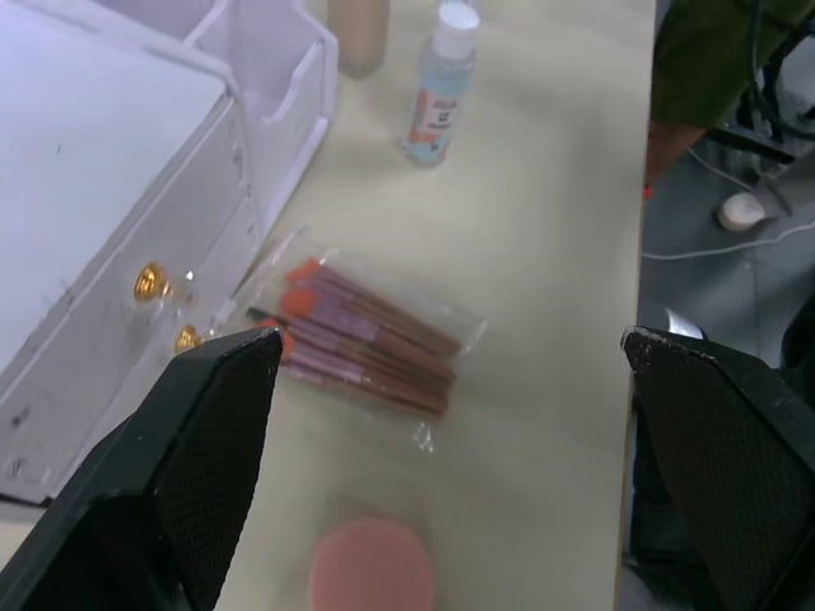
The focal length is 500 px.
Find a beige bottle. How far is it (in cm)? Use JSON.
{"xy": [358, 22], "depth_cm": 33.7}
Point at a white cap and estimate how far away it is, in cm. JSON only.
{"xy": [453, 38], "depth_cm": 26.8}
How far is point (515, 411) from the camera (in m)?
0.271
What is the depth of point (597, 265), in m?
0.329
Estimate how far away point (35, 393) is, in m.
0.140
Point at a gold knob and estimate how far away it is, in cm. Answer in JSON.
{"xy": [150, 285], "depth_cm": 17.7}
